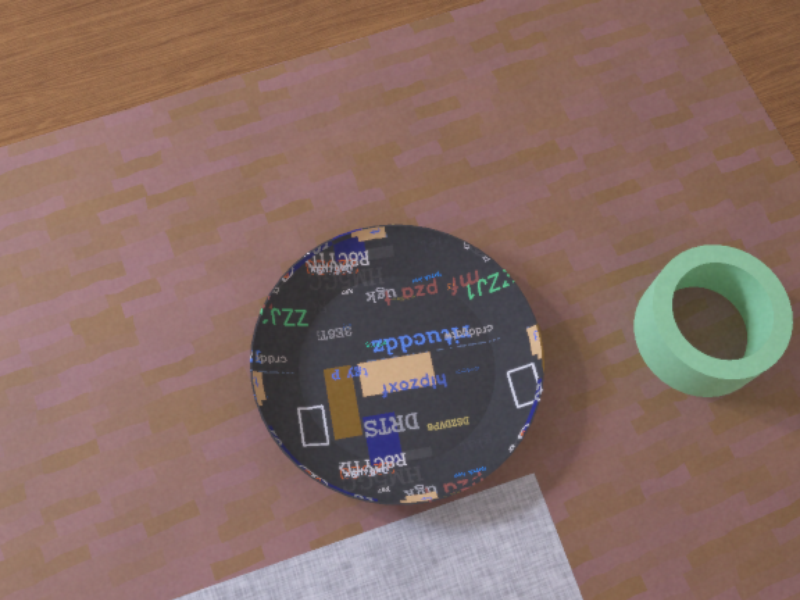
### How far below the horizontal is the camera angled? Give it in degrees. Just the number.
69

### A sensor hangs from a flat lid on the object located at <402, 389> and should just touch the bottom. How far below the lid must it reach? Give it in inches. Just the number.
1.0

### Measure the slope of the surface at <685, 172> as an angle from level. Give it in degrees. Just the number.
0

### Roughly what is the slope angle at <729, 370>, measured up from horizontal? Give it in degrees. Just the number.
0

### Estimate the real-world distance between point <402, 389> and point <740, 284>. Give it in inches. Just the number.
10.6

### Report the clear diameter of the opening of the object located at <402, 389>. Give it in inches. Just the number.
8.1

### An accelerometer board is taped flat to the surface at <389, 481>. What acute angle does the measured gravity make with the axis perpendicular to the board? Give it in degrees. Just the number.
34

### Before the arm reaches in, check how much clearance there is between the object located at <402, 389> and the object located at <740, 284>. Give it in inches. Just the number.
3.1

